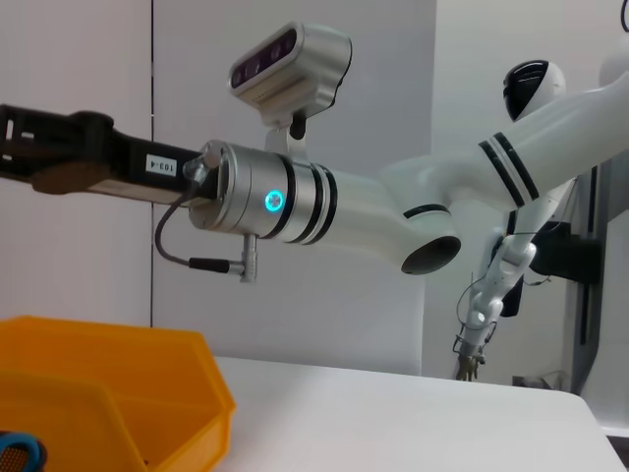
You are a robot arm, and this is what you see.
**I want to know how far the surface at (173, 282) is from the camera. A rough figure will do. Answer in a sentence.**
Seen from the camera, the surface at (173, 282) lies at a depth of 35 in.

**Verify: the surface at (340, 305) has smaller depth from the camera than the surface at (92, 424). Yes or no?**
No

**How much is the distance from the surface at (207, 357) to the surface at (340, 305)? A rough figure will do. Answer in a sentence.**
A straight line from the surface at (207, 357) to the surface at (340, 305) would be 14 in long.

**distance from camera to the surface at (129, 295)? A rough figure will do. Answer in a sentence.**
Looking through the camera, the surface at (129, 295) is about 33 in away.

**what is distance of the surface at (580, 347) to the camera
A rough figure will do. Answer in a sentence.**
The depth of the surface at (580, 347) is 72 in.

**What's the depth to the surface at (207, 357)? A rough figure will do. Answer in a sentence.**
The surface at (207, 357) appears at a camera distance of 20 in.

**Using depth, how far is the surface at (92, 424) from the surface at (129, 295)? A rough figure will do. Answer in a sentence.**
distance from the surface at (92, 424) to the surface at (129, 295) is roughly 18 in

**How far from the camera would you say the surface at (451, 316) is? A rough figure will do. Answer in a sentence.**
The scene depth at the surface at (451, 316) is 93 in.

